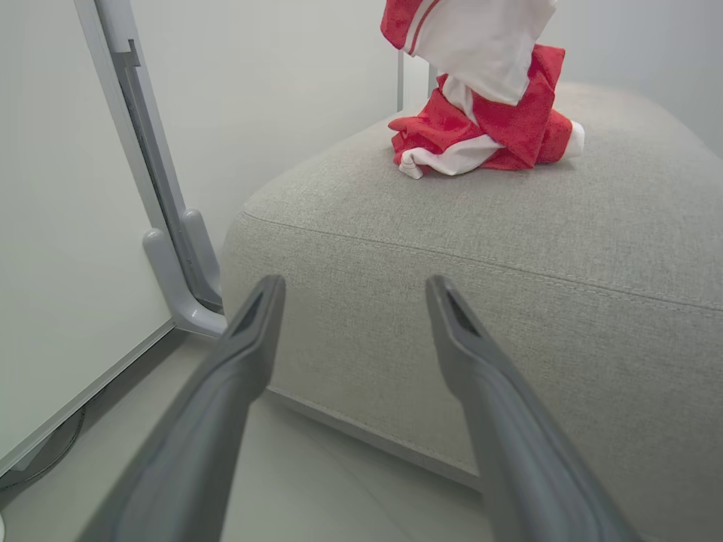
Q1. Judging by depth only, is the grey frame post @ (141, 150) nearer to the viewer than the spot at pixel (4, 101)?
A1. no

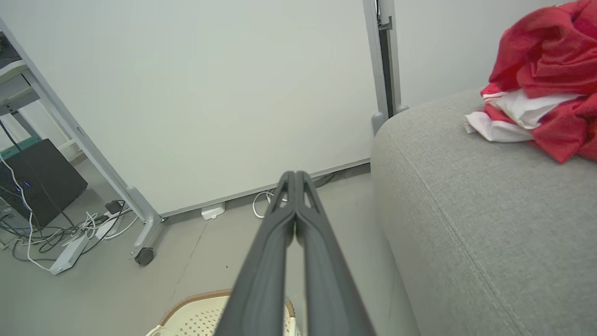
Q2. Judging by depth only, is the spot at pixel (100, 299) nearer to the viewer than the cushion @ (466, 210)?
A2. no

